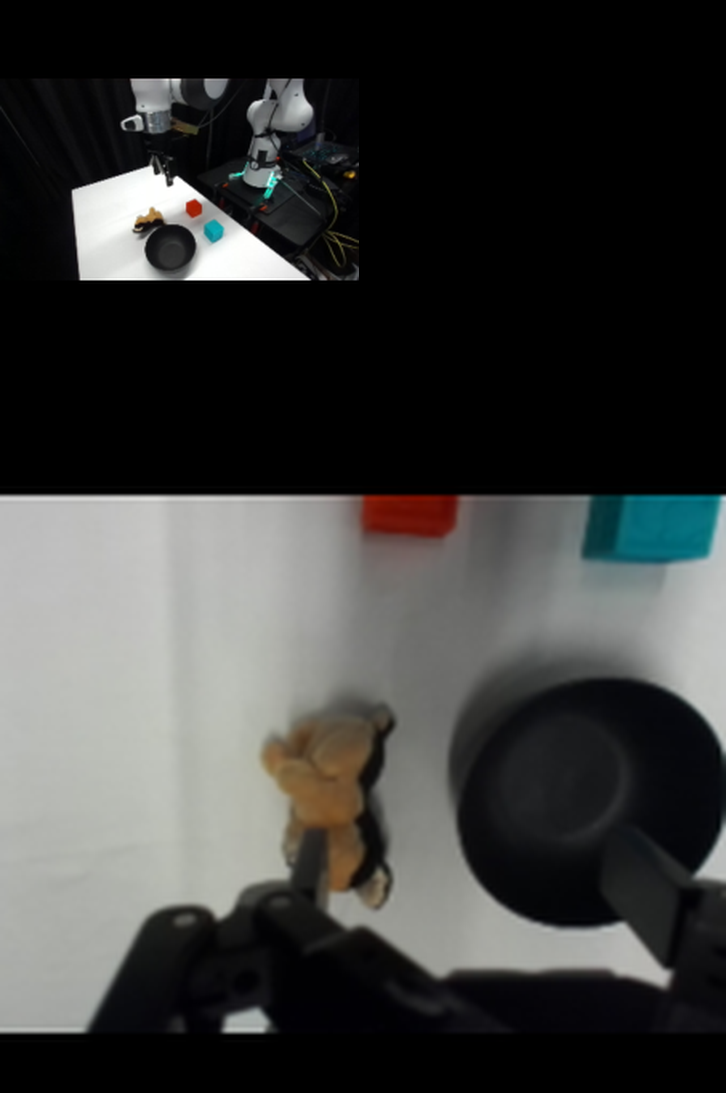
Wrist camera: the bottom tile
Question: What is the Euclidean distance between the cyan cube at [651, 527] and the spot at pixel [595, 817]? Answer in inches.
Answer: 8.1 in

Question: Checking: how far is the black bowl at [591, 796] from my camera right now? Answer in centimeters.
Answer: 38.8 cm

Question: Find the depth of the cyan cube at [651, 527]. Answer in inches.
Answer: 12.1 in

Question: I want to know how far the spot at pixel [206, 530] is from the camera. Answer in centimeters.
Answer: 36.4 cm

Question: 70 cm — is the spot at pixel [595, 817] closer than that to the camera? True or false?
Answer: true

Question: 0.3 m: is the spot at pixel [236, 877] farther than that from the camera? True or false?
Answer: true

